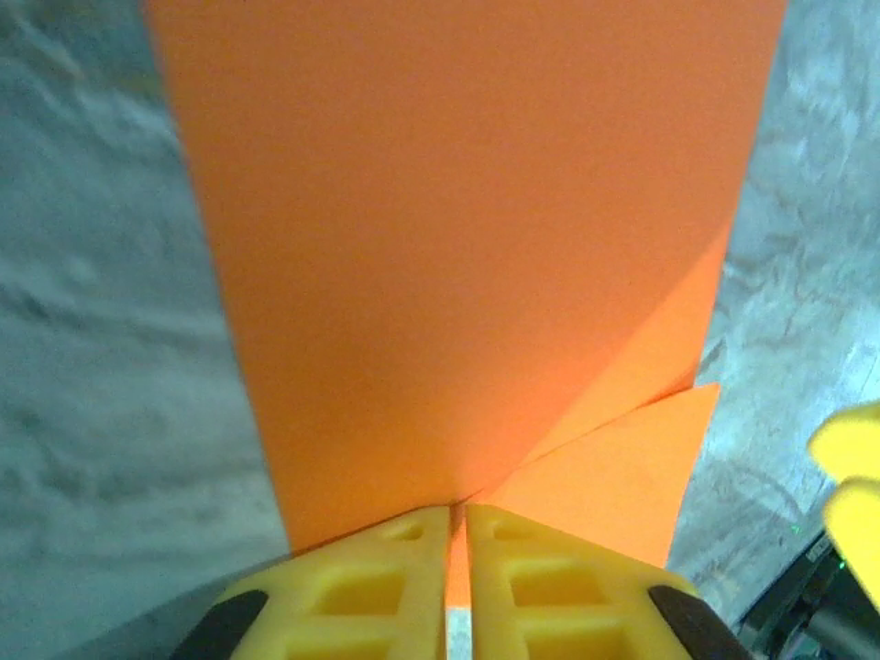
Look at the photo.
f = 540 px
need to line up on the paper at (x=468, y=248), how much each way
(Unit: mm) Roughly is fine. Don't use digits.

Two millimetres to the right / fifty millimetres up.

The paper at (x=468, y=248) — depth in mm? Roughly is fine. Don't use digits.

Seventy-two millimetres.

